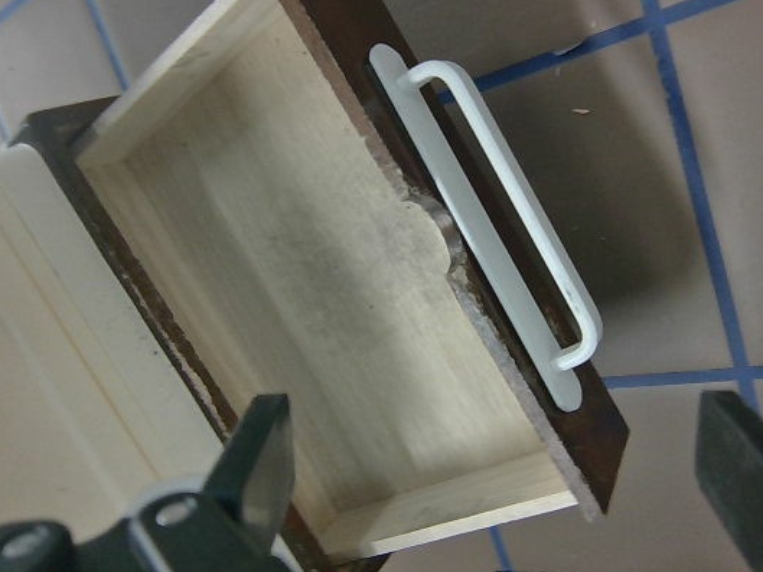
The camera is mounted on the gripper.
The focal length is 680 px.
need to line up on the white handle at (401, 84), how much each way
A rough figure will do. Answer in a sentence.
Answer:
For a straight-on approach to the white handle at (401, 84), shift the end effector 4 centimetres to the left and 8 centimetres up.
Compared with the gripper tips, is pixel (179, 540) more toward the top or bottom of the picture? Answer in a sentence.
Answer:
Pixel (179, 540) is closer to the bottom edge than the gripper tips.
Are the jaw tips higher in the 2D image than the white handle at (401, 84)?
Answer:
No.
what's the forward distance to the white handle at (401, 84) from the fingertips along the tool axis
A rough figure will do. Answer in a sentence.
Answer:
The along-axis distance from the fingertips to the white handle at (401, 84) works out to 19 centimetres.
